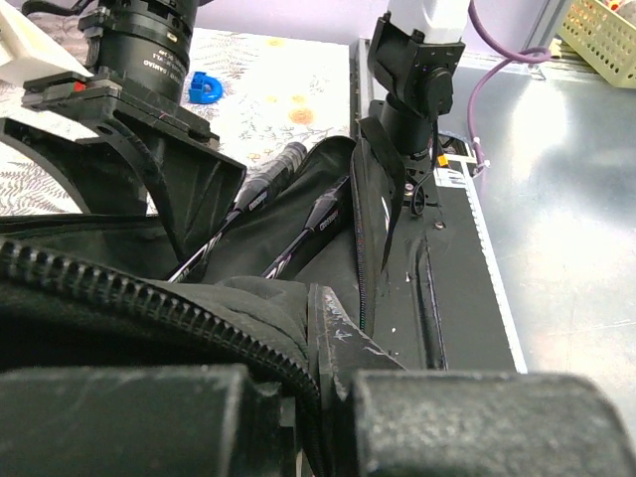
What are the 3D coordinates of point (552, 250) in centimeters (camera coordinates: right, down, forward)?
(24.2, 1.3, 43.9)

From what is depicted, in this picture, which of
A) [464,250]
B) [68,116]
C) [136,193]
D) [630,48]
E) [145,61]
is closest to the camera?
[68,116]

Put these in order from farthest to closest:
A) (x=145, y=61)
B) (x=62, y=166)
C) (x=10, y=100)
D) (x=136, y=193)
1. (x=10, y=100)
2. (x=136, y=193)
3. (x=62, y=166)
4. (x=145, y=61)

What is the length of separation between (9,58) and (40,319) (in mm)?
193

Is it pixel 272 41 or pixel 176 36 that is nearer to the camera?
pixel 176 36

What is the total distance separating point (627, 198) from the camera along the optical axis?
0.513 meters

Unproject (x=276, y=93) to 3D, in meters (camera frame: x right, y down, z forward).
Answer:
(-0.057, -0.201, 0.595)

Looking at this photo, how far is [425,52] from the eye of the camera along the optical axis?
39.0 centimetres

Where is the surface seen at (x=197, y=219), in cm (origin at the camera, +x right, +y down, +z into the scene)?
(-7.4, -1.2, 26.4)

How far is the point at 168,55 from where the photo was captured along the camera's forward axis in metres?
0.253

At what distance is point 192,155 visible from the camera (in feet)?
0.821

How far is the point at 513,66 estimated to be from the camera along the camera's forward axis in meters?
0.726

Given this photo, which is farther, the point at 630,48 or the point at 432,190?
the point at 630,48

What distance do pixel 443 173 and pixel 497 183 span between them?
65mm

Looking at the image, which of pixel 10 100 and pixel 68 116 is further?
pixel 10 100

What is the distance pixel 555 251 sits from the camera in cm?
43.9

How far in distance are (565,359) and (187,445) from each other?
1.304ft

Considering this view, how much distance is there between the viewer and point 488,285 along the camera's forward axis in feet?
1.303

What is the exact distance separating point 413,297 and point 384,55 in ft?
0.789

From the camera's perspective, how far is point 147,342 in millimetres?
64

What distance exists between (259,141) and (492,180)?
0.929ft

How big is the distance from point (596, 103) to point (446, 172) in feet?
1.163

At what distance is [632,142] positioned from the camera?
60.0 cm
